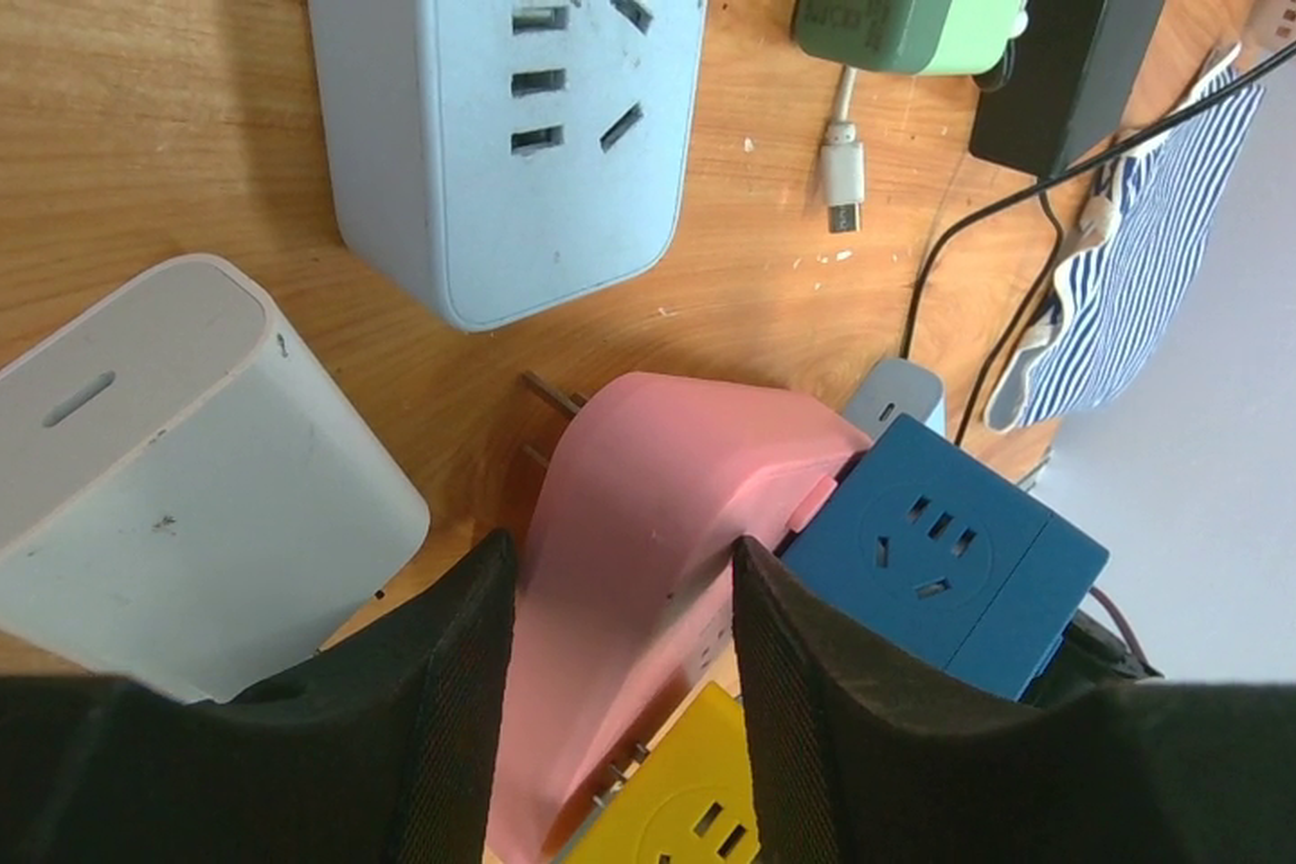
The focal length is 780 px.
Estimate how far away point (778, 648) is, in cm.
9.6
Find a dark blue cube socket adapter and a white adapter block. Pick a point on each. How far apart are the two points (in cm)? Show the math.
Dark blue cube socket adapter: at (936, 553), depth ≈ 19.2 cm
White adapter block: at (152, 504), depth ≈ 7.7 cm
Difference in the image plane ≈ 12.6 cm
Depth difference = 19.2 - 7.7 = 11.5 cm
Straight-line distance = √(difference in the image plane² + depth difference²) = √(12.6² + 11.5²) = 17.1 cm
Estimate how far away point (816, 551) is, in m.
0.195
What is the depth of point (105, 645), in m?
0.081
